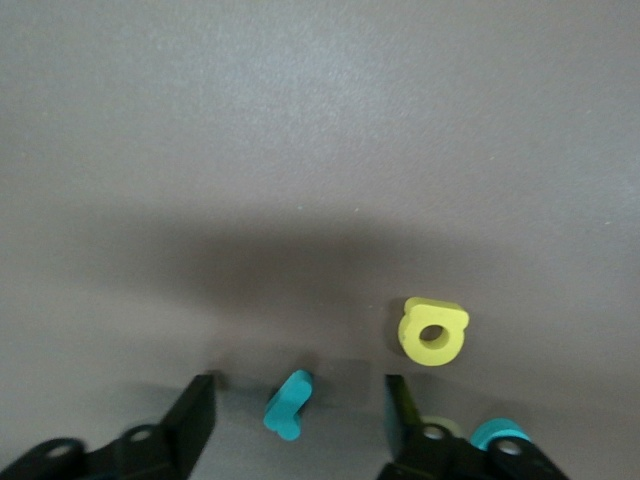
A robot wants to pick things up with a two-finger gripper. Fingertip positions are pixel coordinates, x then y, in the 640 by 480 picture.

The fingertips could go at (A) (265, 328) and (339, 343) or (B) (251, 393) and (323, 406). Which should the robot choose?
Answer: B

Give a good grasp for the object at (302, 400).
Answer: [[242, 389], [330, 409]]

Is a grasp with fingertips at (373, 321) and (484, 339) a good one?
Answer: Yes

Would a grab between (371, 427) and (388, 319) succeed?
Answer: No

